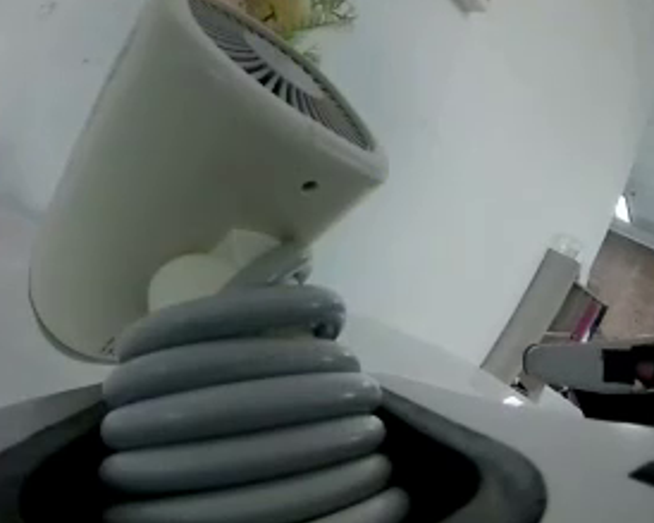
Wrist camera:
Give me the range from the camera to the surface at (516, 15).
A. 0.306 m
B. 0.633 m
B
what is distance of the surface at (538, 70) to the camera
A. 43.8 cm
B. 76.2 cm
B
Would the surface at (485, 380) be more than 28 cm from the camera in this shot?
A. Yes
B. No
A
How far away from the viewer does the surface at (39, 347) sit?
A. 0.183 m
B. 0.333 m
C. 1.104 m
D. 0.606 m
A
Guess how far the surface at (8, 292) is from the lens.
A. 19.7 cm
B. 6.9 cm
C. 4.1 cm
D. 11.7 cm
A
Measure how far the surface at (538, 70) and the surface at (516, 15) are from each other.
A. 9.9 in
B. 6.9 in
B
